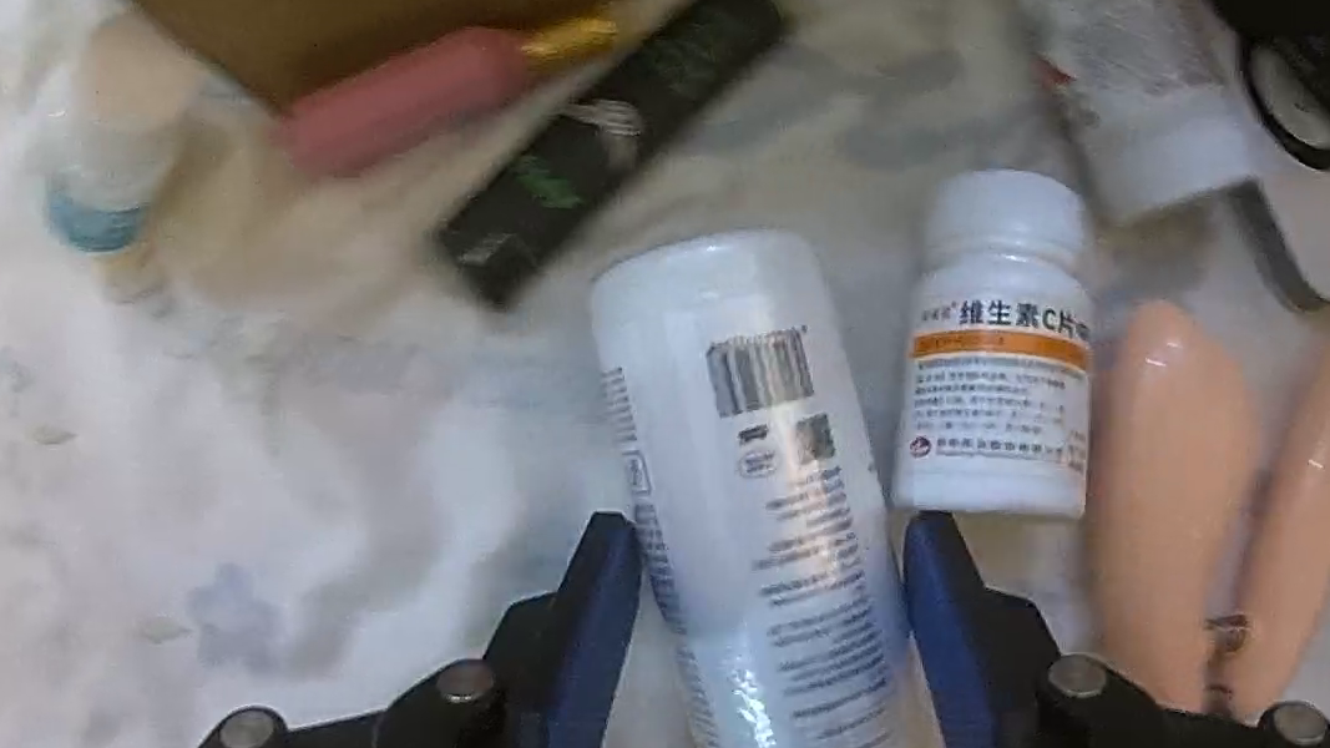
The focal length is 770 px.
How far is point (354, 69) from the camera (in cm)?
13.5
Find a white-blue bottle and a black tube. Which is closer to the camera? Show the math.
White-blue bottle: pixel (753, 500), depth ~ 10.4 cm
Black tube: pixel (605, 150), depth ~ 13.9 cm
Comparison: 10.4 < 13.9
Closer to the camera: white-blue bottle
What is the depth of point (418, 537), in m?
0.13
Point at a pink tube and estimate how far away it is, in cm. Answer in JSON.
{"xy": [405, 102], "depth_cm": 13.1}
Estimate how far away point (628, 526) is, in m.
0.11
